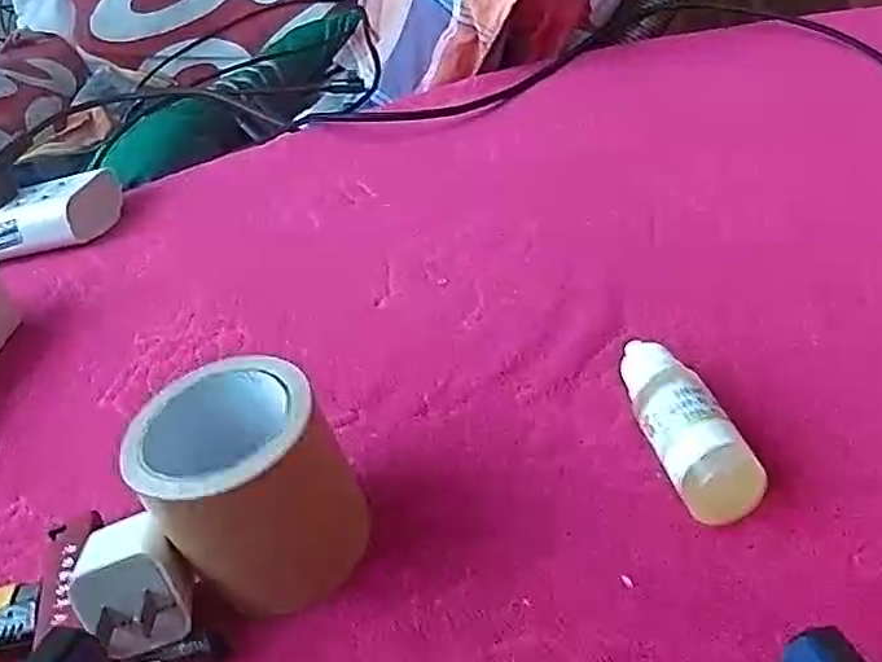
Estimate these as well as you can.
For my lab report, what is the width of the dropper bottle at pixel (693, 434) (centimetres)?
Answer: 2 cm, roughly.
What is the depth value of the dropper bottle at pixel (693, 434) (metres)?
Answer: The depth is 0.18 m.
